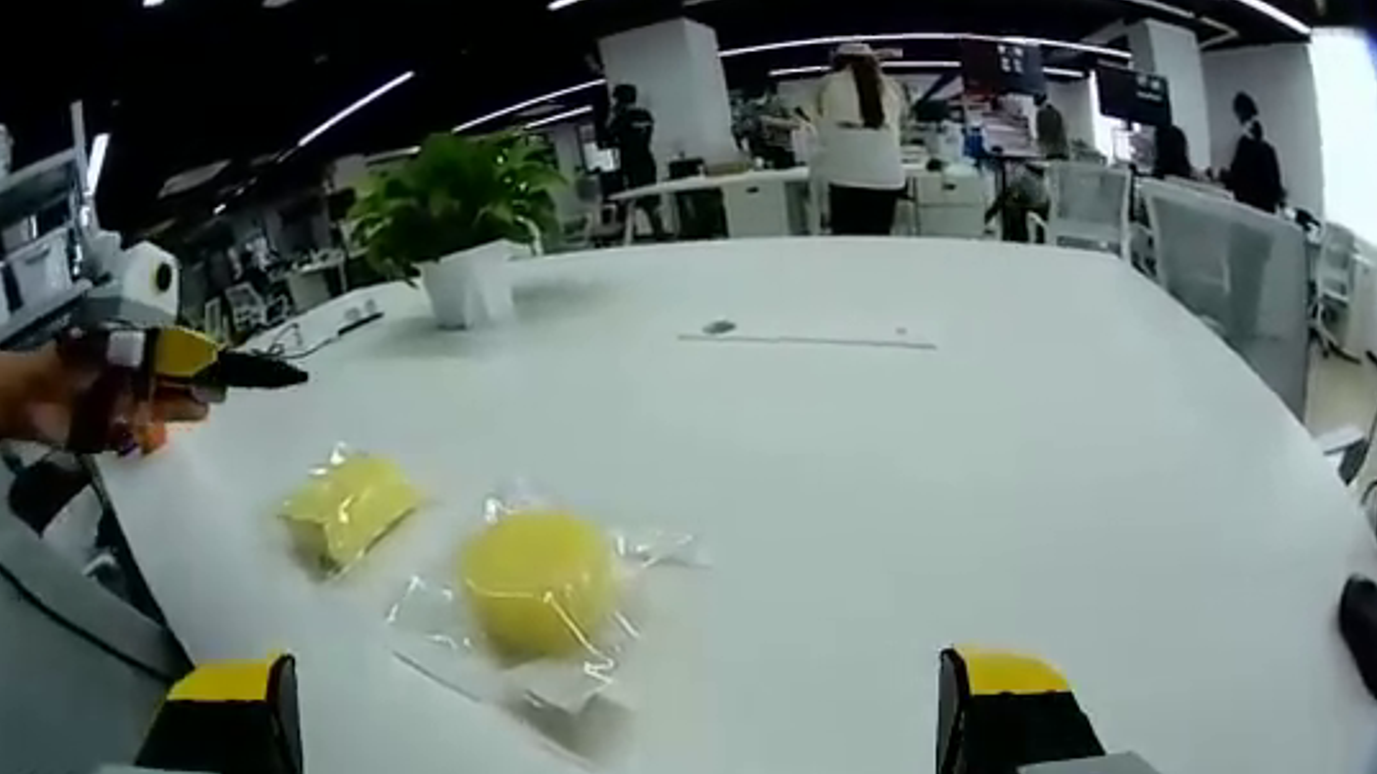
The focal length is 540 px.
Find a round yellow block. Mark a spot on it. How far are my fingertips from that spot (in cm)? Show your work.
Where the fingertips would meet: at (663, 645), depth ≈ 12.8 cm
Round yellow block: at (539, 572), depth ≈ 25.5 cm
Ahead = object depth − fingertip depth = 25.5 − 12.8 = 12.7 cm
Right of the fingertips ≈ -5.0 cm
Down from the fingertips ≈ 1.7 cm
Straight-line distance = √(ahead² + right² + down²) = √(12.7² + (-5.0)² + 1.7²) = 13.8 cm
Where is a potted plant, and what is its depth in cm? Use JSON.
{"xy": [442, 216], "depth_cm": 76.4}
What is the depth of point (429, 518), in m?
0.387
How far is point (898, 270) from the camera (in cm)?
84.3
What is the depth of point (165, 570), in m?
0.361
